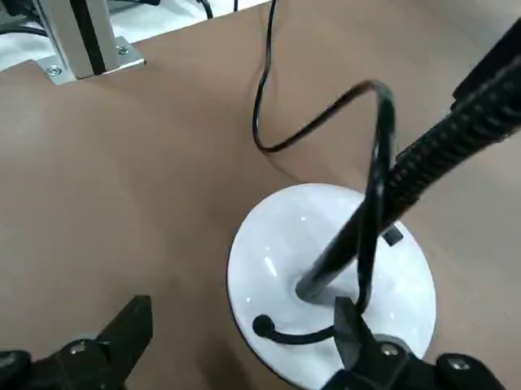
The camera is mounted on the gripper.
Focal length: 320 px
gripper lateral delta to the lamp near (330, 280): right by 4.3 centimeters
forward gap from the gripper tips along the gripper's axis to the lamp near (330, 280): 0.6 centimeters
